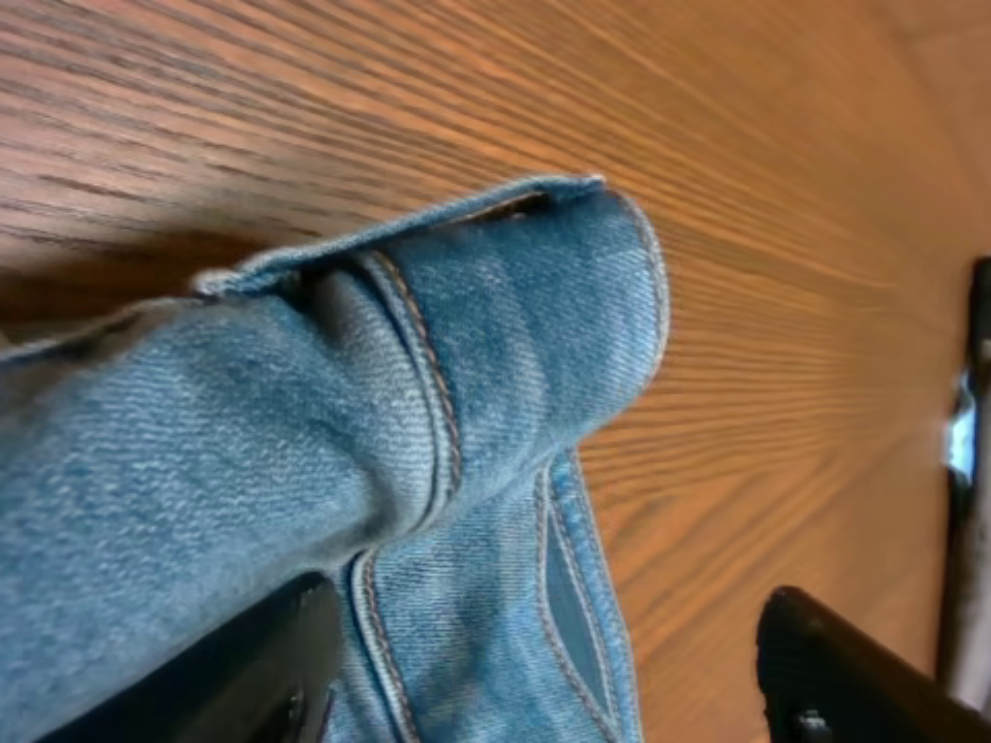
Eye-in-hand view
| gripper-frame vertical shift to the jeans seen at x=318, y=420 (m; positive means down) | -0.034 |
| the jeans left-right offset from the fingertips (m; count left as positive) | 0.026 |
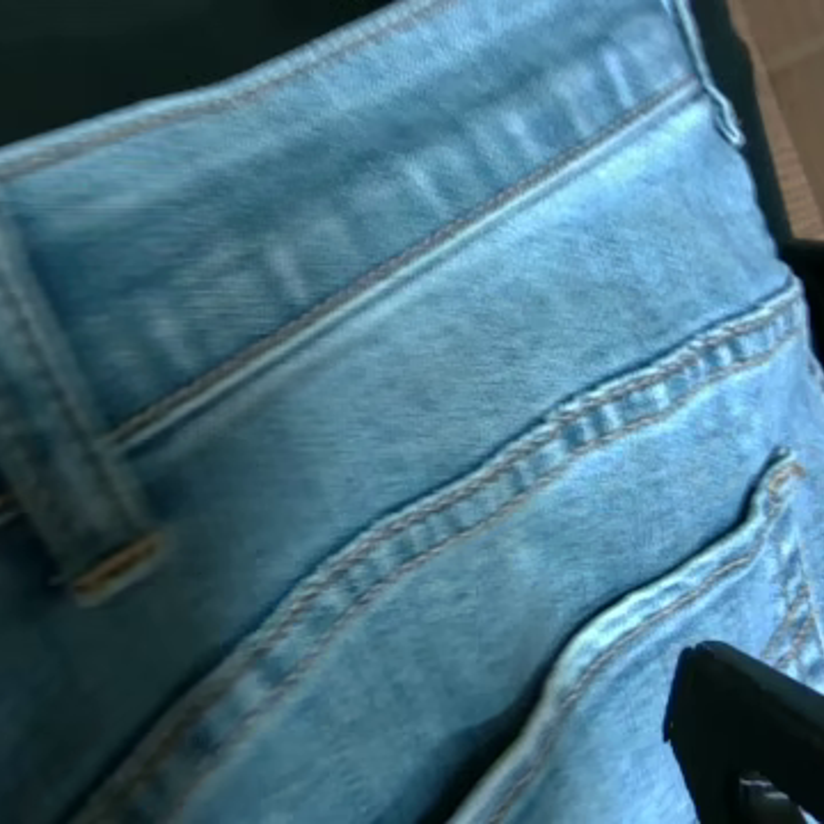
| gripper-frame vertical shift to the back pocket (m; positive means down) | 0.038 |
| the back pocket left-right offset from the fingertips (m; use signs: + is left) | -0.046 |
